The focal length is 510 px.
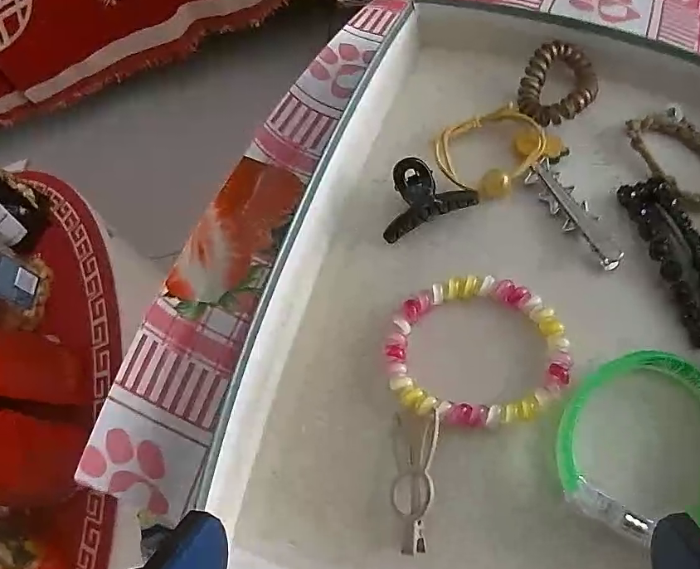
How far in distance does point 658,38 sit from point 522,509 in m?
0.293

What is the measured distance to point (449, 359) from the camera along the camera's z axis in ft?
0.650

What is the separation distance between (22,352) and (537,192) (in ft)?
1.490

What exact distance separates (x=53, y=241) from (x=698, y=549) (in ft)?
2.232

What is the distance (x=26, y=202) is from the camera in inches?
21.37

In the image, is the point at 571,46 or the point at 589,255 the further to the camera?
the point at 571,46

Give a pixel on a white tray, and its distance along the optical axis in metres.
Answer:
[301,333], 0.219 metres

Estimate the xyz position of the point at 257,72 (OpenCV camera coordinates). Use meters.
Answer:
(-0.216, -0.469, 1.054)

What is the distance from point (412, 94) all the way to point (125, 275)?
0.414 metres

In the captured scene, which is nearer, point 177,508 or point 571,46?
point 177,508

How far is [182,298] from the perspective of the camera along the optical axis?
0.222 m

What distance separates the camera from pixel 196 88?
3.561 feet

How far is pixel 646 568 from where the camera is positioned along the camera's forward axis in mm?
148

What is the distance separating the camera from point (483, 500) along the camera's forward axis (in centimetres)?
17.5

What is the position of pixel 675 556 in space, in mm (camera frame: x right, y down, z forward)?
(67, 55, 79)

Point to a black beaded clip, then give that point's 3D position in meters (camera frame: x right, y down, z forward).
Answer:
(678,263), at (0.138, -0.014, 0.185)

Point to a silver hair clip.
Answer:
(413, 479)

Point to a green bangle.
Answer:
[649, 437]

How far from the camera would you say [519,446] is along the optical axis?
17.9 centimetres

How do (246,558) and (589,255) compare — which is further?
(589,255)

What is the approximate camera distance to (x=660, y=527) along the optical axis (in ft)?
0.291
